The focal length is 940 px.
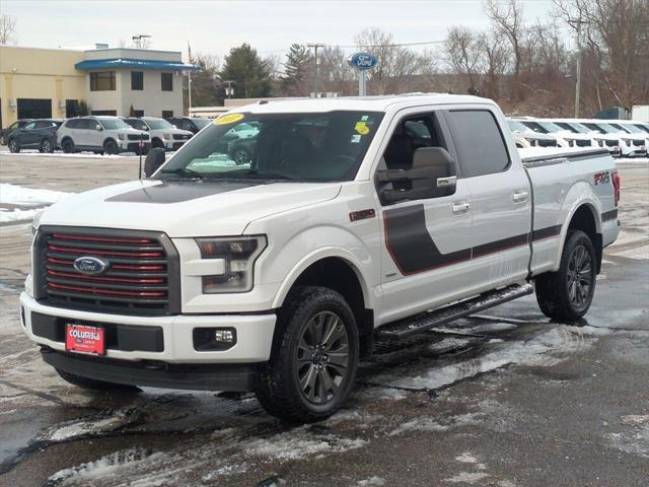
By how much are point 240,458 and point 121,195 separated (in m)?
1.84

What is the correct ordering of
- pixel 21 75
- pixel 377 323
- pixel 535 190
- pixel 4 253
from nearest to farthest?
1. pixel 377 323
2. pixel 535 190
3. pixel 4 253
4. pixel 21 75

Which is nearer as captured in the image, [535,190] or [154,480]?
[154,480]

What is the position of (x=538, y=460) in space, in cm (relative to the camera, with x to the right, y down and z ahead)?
(115, 116, 505)

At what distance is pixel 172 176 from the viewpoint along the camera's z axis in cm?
673

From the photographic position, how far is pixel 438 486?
470cm

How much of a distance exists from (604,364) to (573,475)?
7.91 feet

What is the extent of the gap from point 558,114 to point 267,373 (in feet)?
243

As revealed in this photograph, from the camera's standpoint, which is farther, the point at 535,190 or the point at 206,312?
the point at 535,190

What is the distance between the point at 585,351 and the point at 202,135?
3.45 m

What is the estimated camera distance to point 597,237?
29.1 ft

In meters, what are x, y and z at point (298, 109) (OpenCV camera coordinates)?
(-0.19, -0.97, 6.83)

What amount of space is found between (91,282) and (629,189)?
2005 centimetres

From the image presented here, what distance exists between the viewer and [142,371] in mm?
5270

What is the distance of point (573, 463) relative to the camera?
501cm

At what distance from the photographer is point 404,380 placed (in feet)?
21.7

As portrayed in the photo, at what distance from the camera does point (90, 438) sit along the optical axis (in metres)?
5.43

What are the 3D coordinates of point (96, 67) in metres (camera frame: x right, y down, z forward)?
(-16.22, -12.53, 67.31)

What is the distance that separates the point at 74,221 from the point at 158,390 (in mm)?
1552

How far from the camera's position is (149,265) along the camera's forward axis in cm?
516

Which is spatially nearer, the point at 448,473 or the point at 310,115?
the point at 448,473

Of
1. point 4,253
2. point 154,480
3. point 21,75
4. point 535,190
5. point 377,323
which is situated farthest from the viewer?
point 21,75

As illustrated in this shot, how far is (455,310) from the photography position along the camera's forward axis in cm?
695
